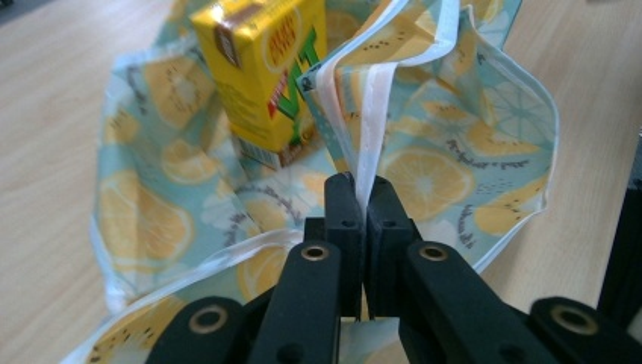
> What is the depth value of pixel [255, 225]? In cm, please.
18.6 cm
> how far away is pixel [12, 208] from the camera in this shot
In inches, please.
9.2 in
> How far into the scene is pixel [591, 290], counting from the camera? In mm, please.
182 mm
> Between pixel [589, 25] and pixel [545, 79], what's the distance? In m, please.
0.104 m
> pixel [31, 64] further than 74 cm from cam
No
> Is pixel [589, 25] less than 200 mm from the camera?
No
